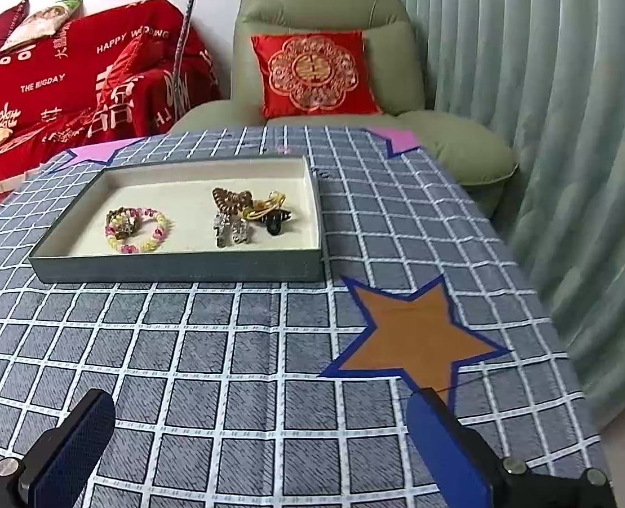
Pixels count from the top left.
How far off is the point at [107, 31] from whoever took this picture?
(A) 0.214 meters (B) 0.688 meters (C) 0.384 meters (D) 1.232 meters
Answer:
(D) 1.232 meters
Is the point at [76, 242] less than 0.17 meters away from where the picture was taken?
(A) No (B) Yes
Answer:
(A) No
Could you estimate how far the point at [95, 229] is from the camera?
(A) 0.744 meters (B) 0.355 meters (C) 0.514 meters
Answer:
(B) 0.355 meters
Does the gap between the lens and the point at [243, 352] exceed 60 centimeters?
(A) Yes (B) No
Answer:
(B) No
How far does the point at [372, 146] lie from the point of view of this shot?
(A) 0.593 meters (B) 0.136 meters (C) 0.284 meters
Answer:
(A) 0.593 meters
